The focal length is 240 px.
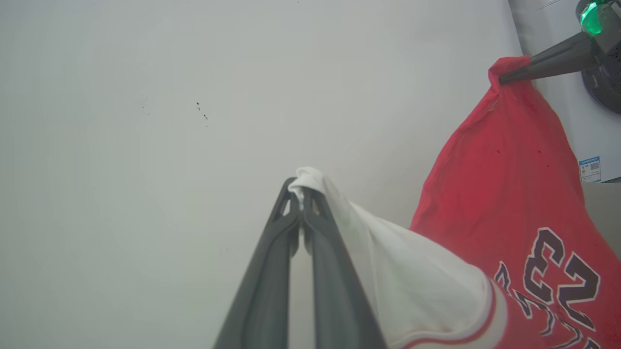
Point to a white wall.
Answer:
(146, 145)

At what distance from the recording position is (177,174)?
42.4 centimetres

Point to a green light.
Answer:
[589,17]

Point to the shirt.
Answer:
[509,169]
